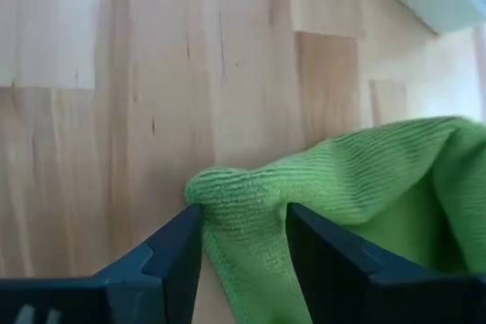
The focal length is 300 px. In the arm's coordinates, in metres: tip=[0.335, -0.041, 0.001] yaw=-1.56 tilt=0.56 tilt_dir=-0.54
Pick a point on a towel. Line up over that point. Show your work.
Towel: at (403, 179)
Going straight down, the gripper lands at: (248, 215)
Gap right in the picture ≈ 0.071 m
Gap up in the picture ≈ 0.014 m
Picture right, in the arm's axes = (cos(yaw), sin(yaw)) = (cos(-1.56), sin(-1.56)) = (0.011, -1.000)
Picture up, in the arm's axes = (-sin(yaw), cos(yaw)) = (1.000, 0.011)
Move = gap right · picture right + gap up · picture up = 0.071 · (0.011, -1.000) + 0.014 · (1.000, 0.011) = (0.015, -0.071) m
New position = tip + move = (0.335, -0.041) + (0.015, -0.071) = (0.350, -0.112) m
Length of the move = √(0.015² + (-0.071)²) = 0.073 m
Lined up to begin with (within 0.02 m)? 0.073 ≥ 0.02, so no
